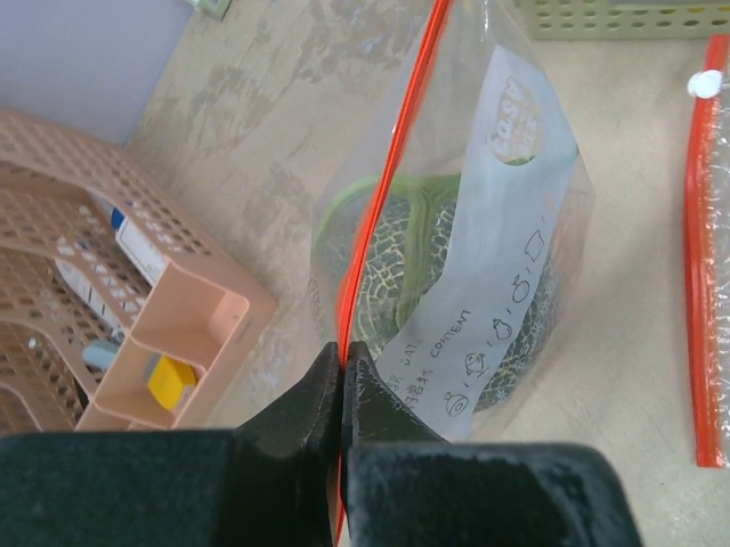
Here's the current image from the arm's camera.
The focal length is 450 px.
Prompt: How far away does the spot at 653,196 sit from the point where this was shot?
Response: ~11.8 in

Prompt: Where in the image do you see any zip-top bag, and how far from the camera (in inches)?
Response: 456,251, 5.7 in

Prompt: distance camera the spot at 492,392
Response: ~7.2 in

